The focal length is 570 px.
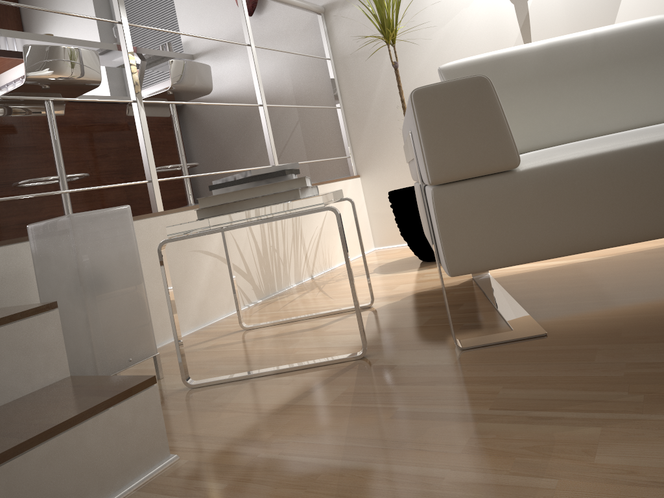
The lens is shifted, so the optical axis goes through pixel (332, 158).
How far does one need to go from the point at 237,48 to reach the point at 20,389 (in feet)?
9.76

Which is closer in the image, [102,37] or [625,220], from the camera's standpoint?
[625,220]

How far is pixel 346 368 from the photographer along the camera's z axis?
1301 mm

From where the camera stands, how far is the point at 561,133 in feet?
5.57

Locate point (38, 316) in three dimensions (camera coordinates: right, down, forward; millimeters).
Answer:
(-569, 308, 1102)

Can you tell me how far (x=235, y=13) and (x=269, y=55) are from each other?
0.41m

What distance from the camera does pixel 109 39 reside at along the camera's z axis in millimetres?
4564

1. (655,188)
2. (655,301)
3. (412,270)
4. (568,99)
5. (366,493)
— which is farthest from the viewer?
(412,270)

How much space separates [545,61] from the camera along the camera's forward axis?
176 cm

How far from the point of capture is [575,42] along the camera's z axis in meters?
1.77

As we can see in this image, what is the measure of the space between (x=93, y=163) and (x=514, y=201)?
112 inches

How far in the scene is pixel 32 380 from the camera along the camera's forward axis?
1069 mm

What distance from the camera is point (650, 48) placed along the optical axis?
1716 mm

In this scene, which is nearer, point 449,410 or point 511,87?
point 449,410

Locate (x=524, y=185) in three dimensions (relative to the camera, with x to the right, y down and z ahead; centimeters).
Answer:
(38, 5, 112)

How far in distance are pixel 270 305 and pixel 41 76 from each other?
4.72ft

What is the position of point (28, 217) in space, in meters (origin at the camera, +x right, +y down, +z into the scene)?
(-1.57, 0.31, 2.95)

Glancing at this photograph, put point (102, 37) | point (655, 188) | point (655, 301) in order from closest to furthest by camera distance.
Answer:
point (655, 188), point (655, 301), point (102, 37)

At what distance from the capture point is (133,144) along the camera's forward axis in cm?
361

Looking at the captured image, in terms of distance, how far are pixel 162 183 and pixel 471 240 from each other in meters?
2.97

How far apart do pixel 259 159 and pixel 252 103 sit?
0.37 meters

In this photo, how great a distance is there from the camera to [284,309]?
2.13 metres

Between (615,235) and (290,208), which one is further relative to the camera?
(290,208)
